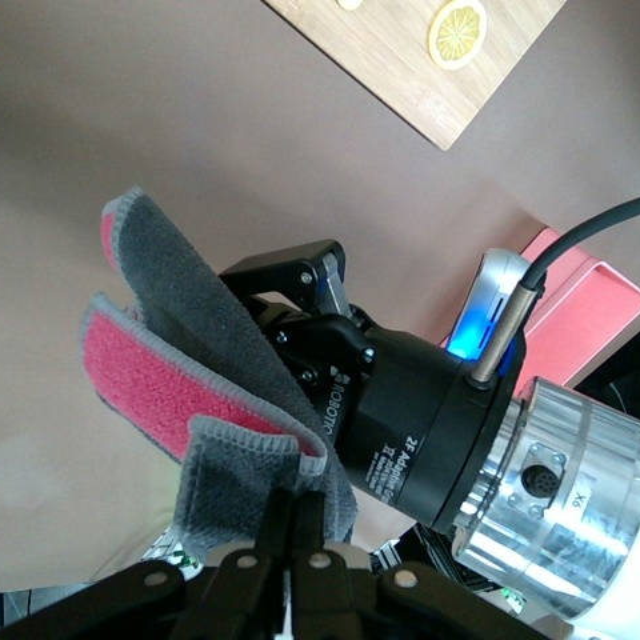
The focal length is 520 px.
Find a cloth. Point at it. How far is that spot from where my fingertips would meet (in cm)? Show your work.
Where the fingertips would meet: at (295, 521), depth: about 16.4 cm
Cloth: at (180, 363), depth: about 16.8 cm
Forward = object depth - fingertip depth = 16.8 - 16.4 = 0.4 cm
Right of the fingertips: about -3.8 cm
Down from the fingertips: about -5.0 cm
Total distance = sqrt(forward^2 + right^2 + down^2) = sqrt(0.4^2 + (-3.8)^2 + (-5.0)^2) = 6.3 cm
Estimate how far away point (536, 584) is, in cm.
23.3
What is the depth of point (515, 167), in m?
0.639
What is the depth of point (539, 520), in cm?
22.7
